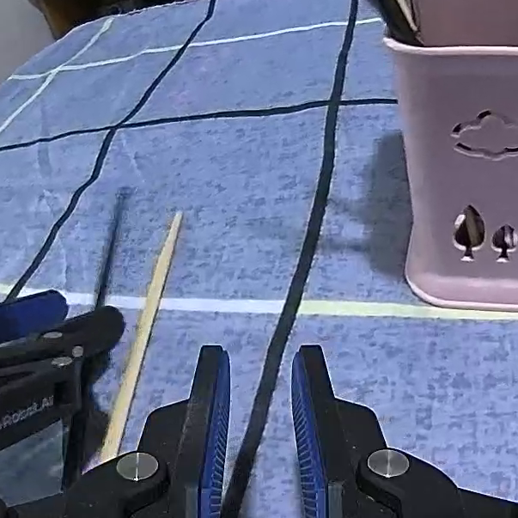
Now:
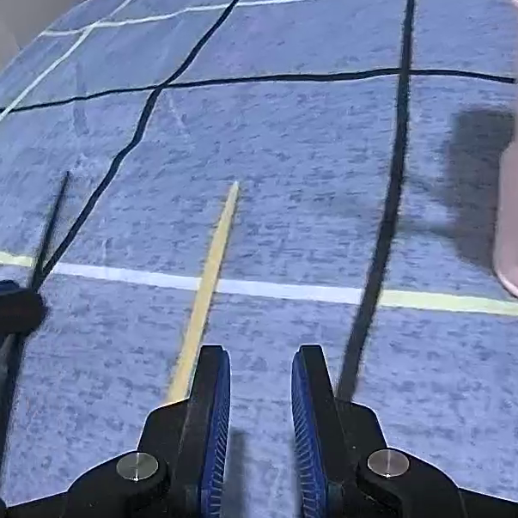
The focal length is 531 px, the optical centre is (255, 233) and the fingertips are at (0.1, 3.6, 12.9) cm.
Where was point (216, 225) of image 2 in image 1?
[160, 251]
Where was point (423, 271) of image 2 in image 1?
[338, 283]
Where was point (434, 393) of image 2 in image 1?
[344, 388]
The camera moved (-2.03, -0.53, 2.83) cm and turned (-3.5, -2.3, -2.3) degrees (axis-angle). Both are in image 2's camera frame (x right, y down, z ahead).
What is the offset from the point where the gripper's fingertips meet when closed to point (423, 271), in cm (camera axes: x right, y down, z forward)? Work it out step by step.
Same point in image 1: (338, 283)
Lens distortion: too large to triangulate
Estimated depth: about 19.7 cm
Right of the camera: about 6.5 cm
Down from the camera: about 1.5 cm
Offset = (right, down, depth) - fingertips = (6.5, 1.5, 19.7) - (0.1, 3.6, 12.9) = (6.4, -2.1, 6.8) cm
Is that point where the fingertips would close? no
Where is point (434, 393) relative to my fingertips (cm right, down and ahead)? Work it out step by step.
Same point in image 1: (344, 388)
Lens distortion: too large to triangulate
Estimated depth: about 16.0 cm
Right of the camera: about 5.8 cm
Down from the camera: about 5.2 cm
Offset = (right, down, depth) - fingertips = (5.8, 5.2, 16.0) - (0.1, 3.6, 12.9) = (5.7, 1.6, 3.1) cm
Is that point where the fingertips would close? no
